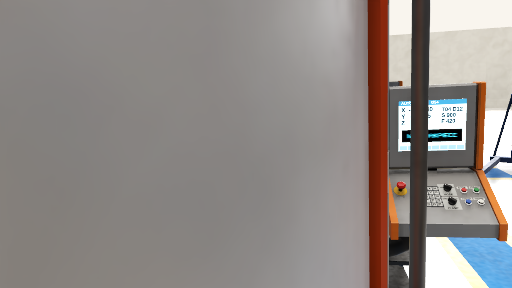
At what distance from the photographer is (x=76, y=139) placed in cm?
10.1

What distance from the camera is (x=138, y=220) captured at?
12.1cm

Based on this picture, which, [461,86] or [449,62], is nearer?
[461,86]

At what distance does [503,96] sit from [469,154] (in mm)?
15410

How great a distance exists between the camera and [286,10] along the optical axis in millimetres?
211

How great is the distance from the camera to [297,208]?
233mm

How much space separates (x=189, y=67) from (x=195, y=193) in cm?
4.8

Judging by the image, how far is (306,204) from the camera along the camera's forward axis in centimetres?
24.6

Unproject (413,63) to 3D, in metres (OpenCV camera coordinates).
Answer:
(0.224, -0.115, 0.542)

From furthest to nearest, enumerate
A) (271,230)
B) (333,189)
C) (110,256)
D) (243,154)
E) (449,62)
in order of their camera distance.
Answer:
1. (449,62)
2. (333,189)
3. (271,230)
4. (243,154)
5. (110,256)

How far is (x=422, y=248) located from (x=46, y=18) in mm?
602

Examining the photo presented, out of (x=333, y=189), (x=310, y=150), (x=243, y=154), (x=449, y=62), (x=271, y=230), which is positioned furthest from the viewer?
(x=449, y=62)

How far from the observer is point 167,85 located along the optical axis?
0.131m

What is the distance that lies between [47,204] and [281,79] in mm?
141

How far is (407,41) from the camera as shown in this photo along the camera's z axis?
14.785 metres

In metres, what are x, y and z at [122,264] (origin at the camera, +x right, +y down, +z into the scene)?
(-0.041, 0.037, 0.116)

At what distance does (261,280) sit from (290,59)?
0.122 m

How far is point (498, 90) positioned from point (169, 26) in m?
17.268

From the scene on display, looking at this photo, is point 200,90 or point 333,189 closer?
point 200,90

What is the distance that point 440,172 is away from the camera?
1837 millimetres

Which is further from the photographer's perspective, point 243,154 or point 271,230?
point 271,230

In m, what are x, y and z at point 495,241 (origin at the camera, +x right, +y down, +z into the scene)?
(2.006, 0.817, 3.186)

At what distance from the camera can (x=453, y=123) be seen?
1.786 metres
